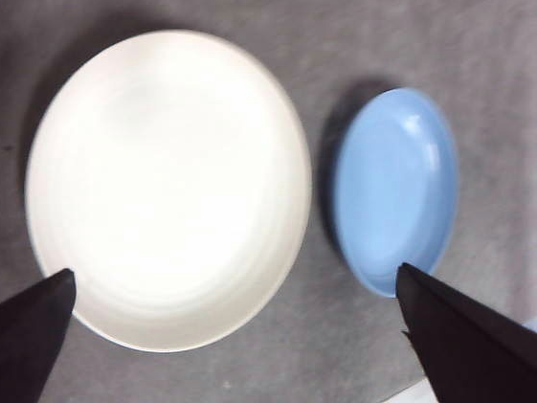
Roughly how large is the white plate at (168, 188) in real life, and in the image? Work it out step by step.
Real span ≈ 20.1 cm
Edges: (168, 31), (168, 351)
Apparent span = 351 − 31 = 320 px
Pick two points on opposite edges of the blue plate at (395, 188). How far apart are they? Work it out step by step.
Real span ≈ 19.4 cm
Edges: (388, 90), (388, 297)
Apparent span = 297 − 90 = 207 px
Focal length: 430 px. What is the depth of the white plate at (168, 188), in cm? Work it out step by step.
Depth = focal length × real span ÷ apparent span = 430 × 20.1 ÷ 320 = 27.0 cm
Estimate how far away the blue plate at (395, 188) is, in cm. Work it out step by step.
Depth = focal length × real span ÷ apparent span = 430 × 19.4 ÷ 207 = 40.3 cm
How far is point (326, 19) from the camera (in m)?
0.39
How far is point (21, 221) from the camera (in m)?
0.24
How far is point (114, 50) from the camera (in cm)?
24.6
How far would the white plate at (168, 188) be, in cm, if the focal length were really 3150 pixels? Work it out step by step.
Depth = focal length × real span ÷ apparent span = 3150 × 20.1 ÷ 320 = 197.9 cm
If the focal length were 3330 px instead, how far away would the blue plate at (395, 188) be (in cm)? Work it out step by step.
Depth = focal length × real span ÷ apparent span = 3330 × 19.4 ÷ 207 = 312.1 cm
